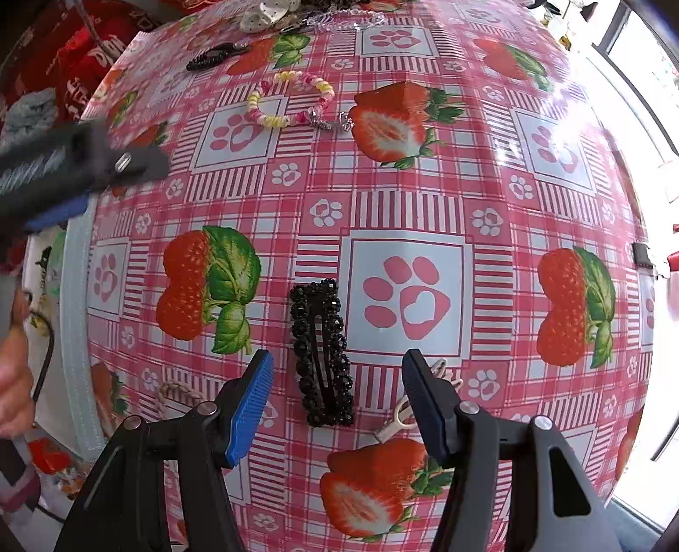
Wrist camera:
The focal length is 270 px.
What depth does the camera see the point at (124, 204) at?
a: 19.2 centimeters
b: 36.4 centimeters
a
the point at (486, 387) further than 20 centimeters from cam
a: No
b: Yes
a
Distance from the point at (397, 474) to the point at (379, 72)?
a: 17.4 centimeters
b: 80.9 centimeters
c: 48.5 centimeters
d: 29.0 centimeters
d
What is the direct line distance between the point at (137, 419) and the point at (486, 387)?
a: 7.8 centimeters
b: 35.0 centimeters
c: 16.5 centimeters
c
